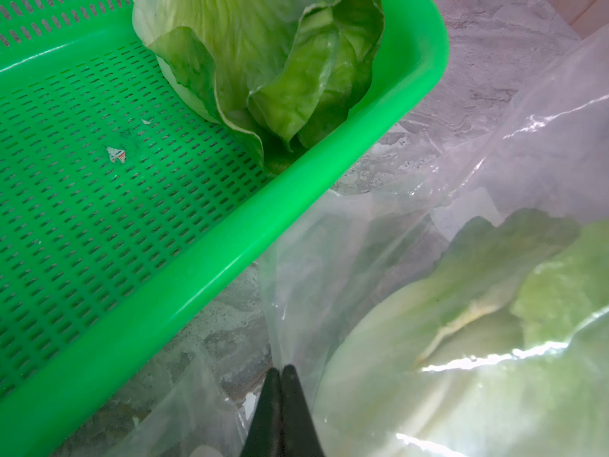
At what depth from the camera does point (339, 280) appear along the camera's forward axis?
18.8 centimetres

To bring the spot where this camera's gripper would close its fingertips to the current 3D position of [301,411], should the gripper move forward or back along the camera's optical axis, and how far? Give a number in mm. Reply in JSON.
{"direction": "back", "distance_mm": 23}

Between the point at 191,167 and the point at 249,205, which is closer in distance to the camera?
the point at 249,205

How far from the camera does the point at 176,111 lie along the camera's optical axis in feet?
0.648

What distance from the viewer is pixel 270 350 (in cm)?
16.0

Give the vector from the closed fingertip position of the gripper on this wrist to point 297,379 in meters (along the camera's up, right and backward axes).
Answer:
(0.005, 0.005, 0.009)

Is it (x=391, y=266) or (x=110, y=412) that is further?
(x=391, y=266)

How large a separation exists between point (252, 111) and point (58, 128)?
0.501ft

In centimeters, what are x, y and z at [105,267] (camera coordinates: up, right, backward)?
(-2.3, -12.5, -15.0)

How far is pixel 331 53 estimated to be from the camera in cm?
12.8

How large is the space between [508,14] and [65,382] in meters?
0.580

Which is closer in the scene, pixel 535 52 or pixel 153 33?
pixel 153 33

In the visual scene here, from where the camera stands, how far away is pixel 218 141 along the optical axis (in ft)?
0.648

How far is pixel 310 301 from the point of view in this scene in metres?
0.177

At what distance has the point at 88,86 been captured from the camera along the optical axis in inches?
7.31

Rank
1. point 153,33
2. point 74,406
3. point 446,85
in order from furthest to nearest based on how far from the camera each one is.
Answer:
1. point 446,85
2. point 153,33
3. point 74,406

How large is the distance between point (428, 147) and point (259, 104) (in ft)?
0.635

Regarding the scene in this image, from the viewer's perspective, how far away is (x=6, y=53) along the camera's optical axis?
0.535 feet

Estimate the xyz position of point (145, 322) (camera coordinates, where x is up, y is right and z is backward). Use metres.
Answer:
(-0.024, -0.043, -0.066)

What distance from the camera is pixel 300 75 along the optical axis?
0.424ft

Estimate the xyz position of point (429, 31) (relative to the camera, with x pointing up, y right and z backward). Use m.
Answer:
(0.105, 0.071, -0.154)

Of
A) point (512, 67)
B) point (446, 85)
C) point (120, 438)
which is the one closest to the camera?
point (120, 438)

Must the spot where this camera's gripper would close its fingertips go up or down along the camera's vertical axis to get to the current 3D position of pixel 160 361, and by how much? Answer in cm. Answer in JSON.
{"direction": "down", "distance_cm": 2.1}

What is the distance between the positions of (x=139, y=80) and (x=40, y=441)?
0.743 ft

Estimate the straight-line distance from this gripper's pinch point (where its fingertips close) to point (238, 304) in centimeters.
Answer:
8.0

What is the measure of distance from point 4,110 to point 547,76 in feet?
1.850

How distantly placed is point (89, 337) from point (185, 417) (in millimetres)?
103
